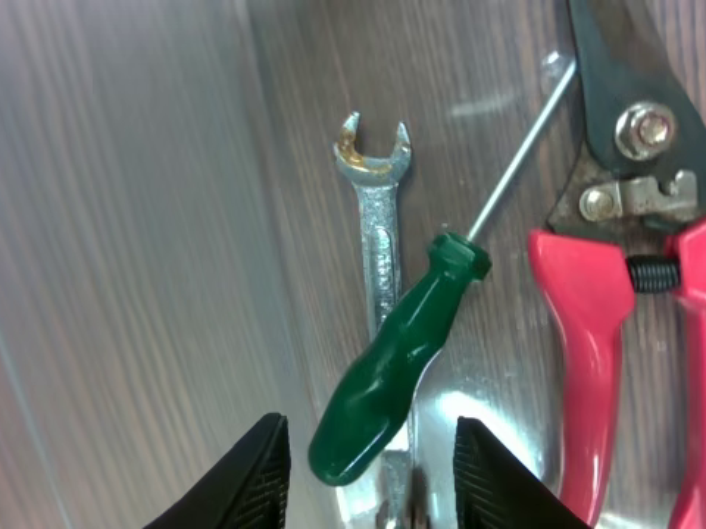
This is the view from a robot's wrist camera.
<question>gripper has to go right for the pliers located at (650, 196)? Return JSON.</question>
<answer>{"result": true}</answer>
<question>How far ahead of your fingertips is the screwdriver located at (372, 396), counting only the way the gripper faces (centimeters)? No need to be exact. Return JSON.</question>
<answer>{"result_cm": 2}</answer>
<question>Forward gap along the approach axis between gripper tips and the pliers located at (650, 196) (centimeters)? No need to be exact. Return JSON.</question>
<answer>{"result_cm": 3}</answer>
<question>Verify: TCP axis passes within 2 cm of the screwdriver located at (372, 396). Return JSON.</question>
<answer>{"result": true}</answer>
